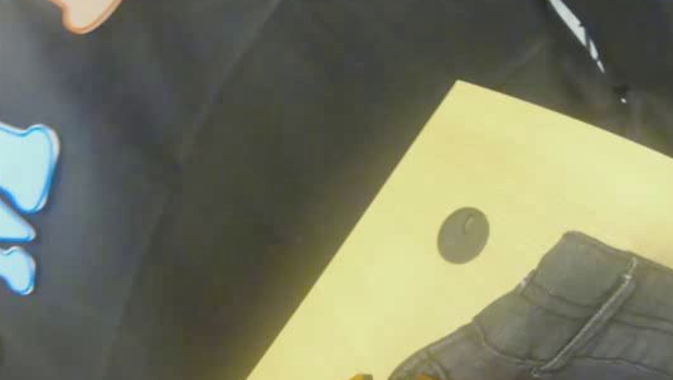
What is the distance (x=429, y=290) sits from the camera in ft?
1.289

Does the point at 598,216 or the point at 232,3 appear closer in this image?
the point at 598,216

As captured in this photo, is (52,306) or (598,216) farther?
(52,306)

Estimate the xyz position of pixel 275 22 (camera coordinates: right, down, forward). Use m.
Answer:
(-0.087, -0.263, 0.527)

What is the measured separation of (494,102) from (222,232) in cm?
46.6

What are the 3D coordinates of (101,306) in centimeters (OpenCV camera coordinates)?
(-42.8, 21.9, 63.2)

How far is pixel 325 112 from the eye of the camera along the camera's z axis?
62.0cm

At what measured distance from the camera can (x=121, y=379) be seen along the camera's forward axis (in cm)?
72.2

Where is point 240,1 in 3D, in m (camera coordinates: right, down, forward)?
(-0.132, -0.288, 0.497)

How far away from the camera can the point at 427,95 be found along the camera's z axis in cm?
65.0

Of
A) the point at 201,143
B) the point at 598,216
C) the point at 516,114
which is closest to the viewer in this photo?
the point at 598,216

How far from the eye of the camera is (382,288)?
0.447 metres

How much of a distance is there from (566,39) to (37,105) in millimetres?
815

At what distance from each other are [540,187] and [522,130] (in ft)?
0.254

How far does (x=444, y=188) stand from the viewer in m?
0.436

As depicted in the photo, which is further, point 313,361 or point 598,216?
point 313,361

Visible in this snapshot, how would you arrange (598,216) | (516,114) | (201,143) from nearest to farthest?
(598,216)
(516,114)
(201,143)

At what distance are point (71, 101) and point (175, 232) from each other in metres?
0.287

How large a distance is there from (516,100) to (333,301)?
1.134ft

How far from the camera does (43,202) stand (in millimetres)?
513

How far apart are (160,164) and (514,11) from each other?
60.5cm

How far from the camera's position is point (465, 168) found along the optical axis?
42.4 cm

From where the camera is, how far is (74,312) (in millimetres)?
617
